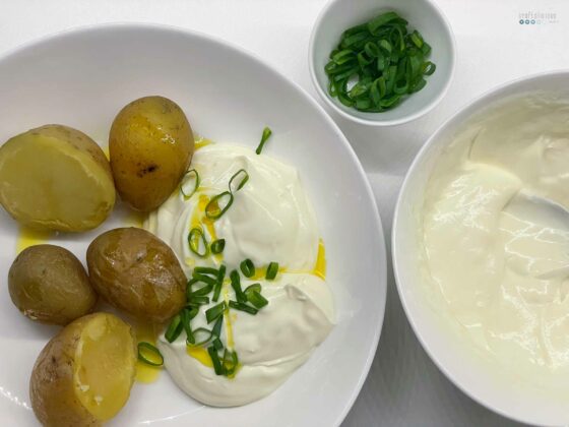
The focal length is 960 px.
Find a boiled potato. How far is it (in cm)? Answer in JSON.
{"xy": [149, 150], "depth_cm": 50.8}
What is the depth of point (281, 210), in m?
0.521
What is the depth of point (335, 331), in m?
0.524
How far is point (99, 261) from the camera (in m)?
0.501
